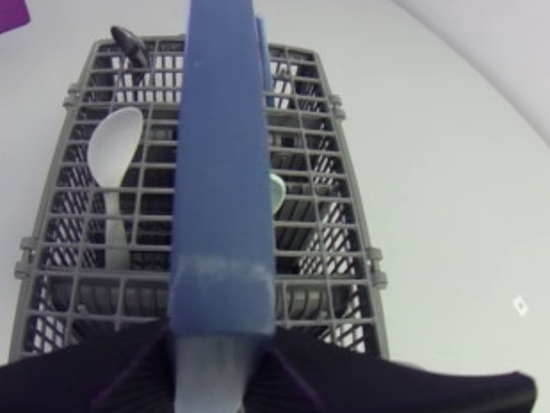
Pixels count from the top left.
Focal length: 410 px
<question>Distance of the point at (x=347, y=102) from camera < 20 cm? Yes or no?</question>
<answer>No</answer>
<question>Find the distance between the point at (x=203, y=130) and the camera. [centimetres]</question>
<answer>I'd estimate 8.7 cm.</answer>
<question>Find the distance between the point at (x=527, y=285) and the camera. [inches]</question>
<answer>The point at (x=527, y=285) sits about 13.3 in away.</answer>
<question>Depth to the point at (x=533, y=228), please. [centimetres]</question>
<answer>The depth is 38.2 cm.</answer>
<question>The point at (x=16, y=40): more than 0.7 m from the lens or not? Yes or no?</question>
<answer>No</answer>
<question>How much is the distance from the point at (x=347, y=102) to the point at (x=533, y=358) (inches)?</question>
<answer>They're about 12.6 in apart.</answer>
